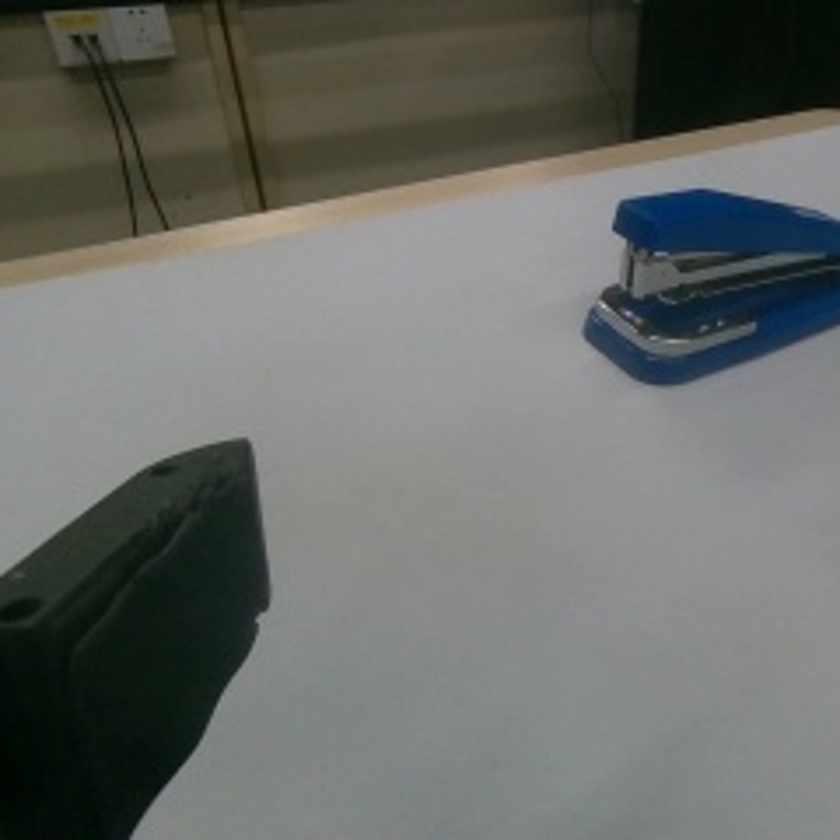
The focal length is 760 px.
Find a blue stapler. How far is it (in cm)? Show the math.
Position in the image: (743, 274)
Edges: (693, 191), (752, 356)
Span in the image = √((752 - 693)² + (356 - 191)²) = 175 px
True span ≈ 6.7 cm
Depth = focal length × true span / span in the image = 760 × 6.7 / 175 = 29.1 cm
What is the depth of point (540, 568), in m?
0.21
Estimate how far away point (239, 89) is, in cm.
134.7
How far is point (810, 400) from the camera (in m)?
0.28
